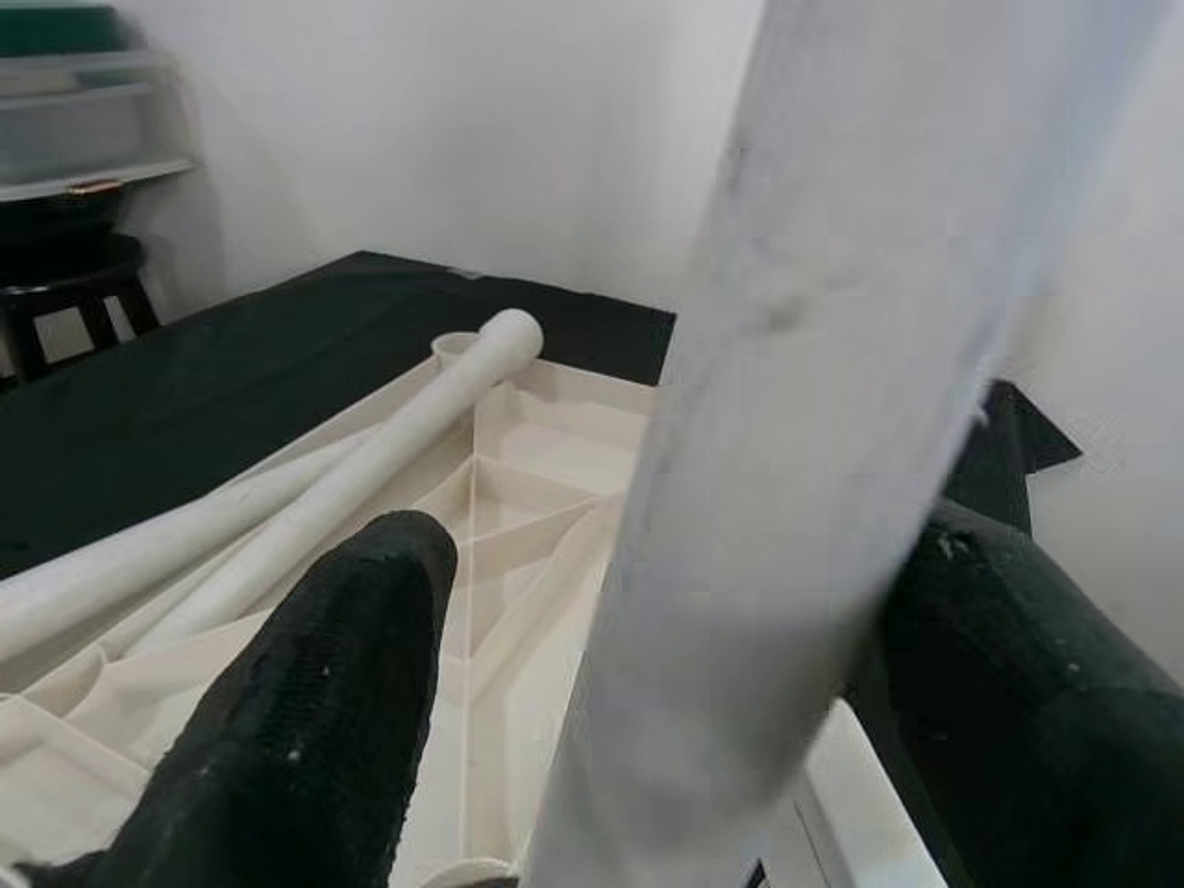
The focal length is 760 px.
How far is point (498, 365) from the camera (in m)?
0.600
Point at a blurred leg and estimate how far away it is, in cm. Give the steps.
Pixel: (813, 465)
Opposite edges: (669, 352), (942, 484)
Apparent size = √((942 − 669)² + (484 − 352)²) = 303 px
Real size ≈ 3.0 cm
Distance from the camera = focal length × real size ÷ apparent size = 760 × 3.0 ÷ 303 = 7.5 cm
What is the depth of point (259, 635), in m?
0.072
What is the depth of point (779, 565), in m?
0.073
